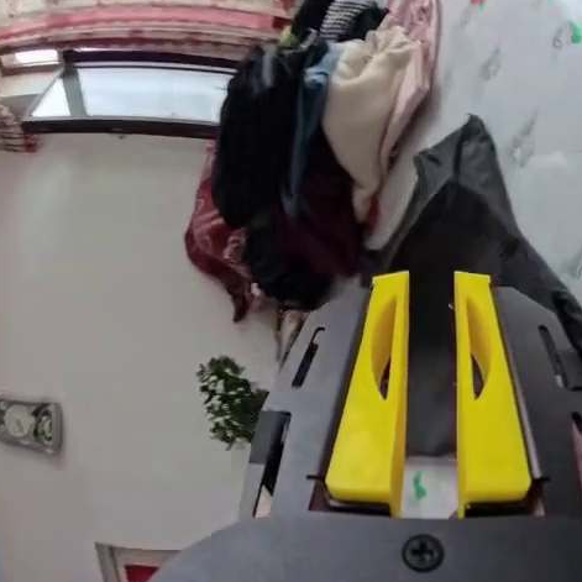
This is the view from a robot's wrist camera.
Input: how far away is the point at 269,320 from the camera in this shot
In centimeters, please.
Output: 236.9 centimeters
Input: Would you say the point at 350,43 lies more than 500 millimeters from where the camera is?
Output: yes
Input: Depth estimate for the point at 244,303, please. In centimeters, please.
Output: 230.2 centimeters
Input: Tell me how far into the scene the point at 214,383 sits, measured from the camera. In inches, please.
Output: 70.3 inches
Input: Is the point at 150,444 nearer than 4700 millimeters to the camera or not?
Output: yes
